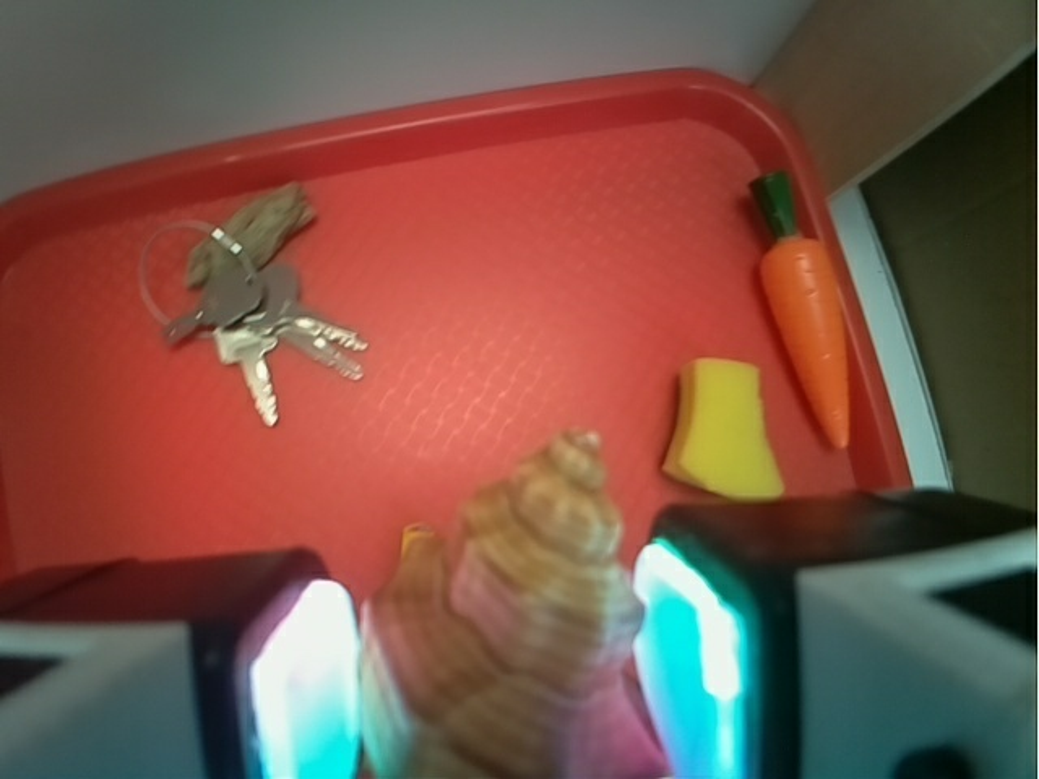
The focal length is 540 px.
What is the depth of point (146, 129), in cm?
21.2
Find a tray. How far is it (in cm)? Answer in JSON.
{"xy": [489, 146], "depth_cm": 25.0}
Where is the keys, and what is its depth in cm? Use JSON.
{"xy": [247, 322], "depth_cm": 22.6}
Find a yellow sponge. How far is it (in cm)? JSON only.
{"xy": [724, 430], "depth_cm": 21.0}
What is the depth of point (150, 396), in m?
0.225
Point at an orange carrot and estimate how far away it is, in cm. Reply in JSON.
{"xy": [809, 317], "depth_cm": 22.8}
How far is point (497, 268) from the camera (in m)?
0.243
